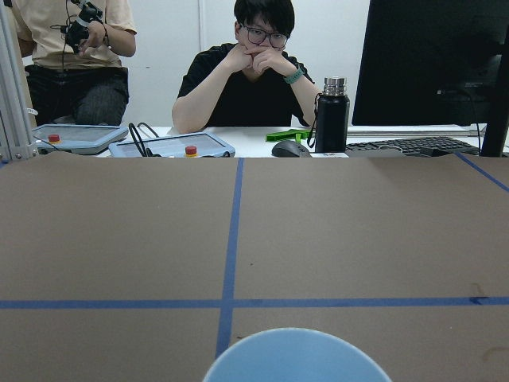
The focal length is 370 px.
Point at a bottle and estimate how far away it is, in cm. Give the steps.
Position in the image: (332, 107)
Edges: (317, 114), (348, 116)
Size in the image = sqrt((348 - 317)^2 + (116 - 114)^2) = 31 px
Physical size: about 6.6 cm
Depth = focal length * physical size / size in the image = 370 * 6.6 / 31 = 78.8 cm
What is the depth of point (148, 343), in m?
0.271
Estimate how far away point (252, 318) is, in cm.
29.4
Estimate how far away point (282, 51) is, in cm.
118.9
